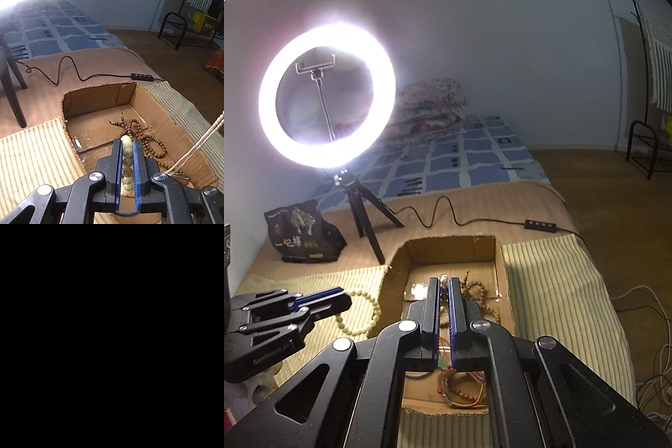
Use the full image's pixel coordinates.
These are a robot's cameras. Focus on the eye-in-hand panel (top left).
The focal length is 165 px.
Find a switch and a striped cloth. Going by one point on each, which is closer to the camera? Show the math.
Switch: at (141, 77), depth ≈ 47.6 cm
Striped cloth: at (5, 174), depth ≈ 19.0 cm
Depths: 19.0 < 47.6
Closer to the camera: striped cloth
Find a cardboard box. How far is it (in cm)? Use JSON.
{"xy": [176, 128], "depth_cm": 28.3}
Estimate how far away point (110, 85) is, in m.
0.315
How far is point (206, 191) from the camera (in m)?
0.063
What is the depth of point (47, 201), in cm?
5.7
